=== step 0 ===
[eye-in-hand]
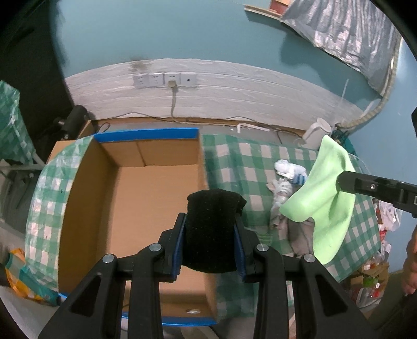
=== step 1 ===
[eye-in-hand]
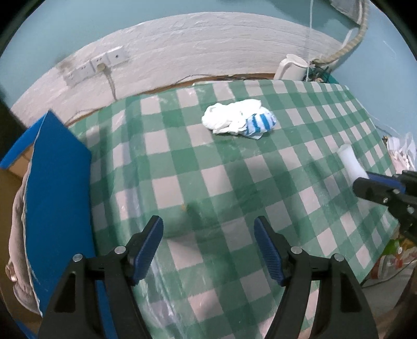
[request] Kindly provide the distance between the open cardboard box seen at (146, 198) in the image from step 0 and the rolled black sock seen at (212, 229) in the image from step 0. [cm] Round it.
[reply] ~26cm
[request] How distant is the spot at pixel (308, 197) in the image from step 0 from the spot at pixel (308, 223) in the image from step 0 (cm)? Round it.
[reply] 21cm
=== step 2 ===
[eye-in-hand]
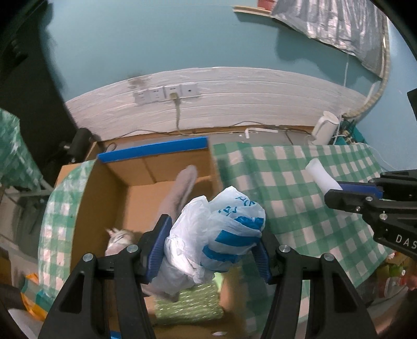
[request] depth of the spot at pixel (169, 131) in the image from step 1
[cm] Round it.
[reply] 21cm, roughly.
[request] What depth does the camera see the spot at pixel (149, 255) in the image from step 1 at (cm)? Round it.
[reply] Estimated at 8cm.
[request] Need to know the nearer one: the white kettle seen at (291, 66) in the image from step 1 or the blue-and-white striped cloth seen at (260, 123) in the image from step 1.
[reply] The closer one is the blue-and-white striped cloth.
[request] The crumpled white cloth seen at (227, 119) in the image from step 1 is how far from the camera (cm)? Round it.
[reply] 19cm or so.
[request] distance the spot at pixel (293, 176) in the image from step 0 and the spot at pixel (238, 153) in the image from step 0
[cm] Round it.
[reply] It's about 15cm.
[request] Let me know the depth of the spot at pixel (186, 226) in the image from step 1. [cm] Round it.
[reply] Close to 17cm.
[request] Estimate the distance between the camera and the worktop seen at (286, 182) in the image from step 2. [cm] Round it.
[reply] 33cm.
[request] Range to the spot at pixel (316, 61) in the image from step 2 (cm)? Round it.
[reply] Estimated at 55cm.
